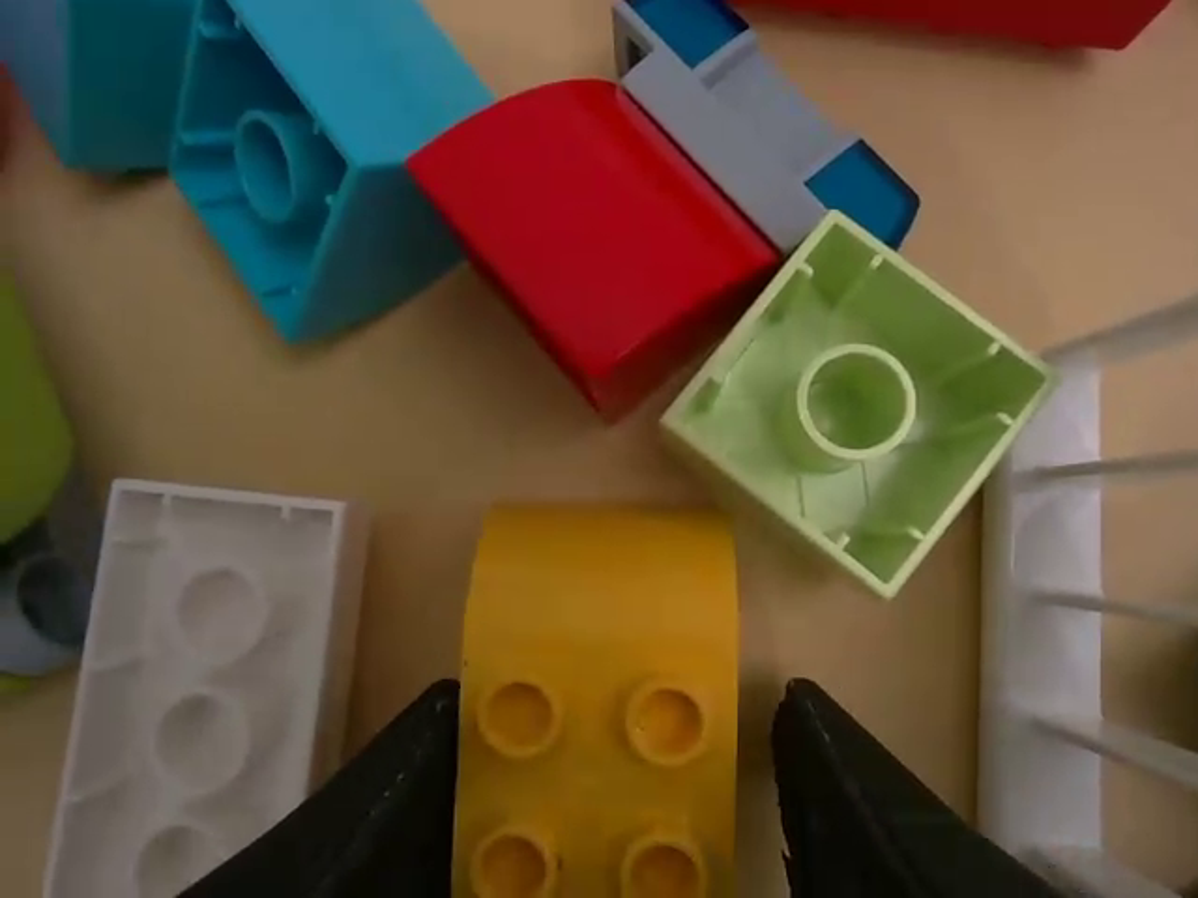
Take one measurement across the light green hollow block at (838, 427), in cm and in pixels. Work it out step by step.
Actual size: about 3.1 cm
Edge pixels: (771, 517), (942, 289)
Size in pixels = sqrt((942 - 771)^2 + (517 - 289)^2) = 285 px
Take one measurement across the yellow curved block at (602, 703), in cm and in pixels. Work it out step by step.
Actual size: about 3.0 cm
Edge pixels: (463, 700), (736, 707)
Size in pixels = sqrt((736 - 463)^2 + (707 - 700)^2) = 273 px
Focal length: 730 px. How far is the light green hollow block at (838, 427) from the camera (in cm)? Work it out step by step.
Distance from the camera = focal length * actual size / size in pixels = 730 * 3.1 / 285 = 7.9 cm
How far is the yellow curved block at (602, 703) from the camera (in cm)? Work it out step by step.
Distance from the camera = focal length * actual size / size in pixels = 730 * 3.0 / 273 = 8.0 cm
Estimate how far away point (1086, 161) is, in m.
0.10
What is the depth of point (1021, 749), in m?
0.09
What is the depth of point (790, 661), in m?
0.10
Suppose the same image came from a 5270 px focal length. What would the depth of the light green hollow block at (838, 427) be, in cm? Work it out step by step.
Distance from the camera = focal length * actual size / size in pixels = 5270 * 3.1 / 285 = 57.3 cm
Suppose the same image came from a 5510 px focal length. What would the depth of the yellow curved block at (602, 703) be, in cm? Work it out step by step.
Distance from the camera = focal length * actual size / size in pixels = 5510 * 3.0 / 273 = 60.5 cm
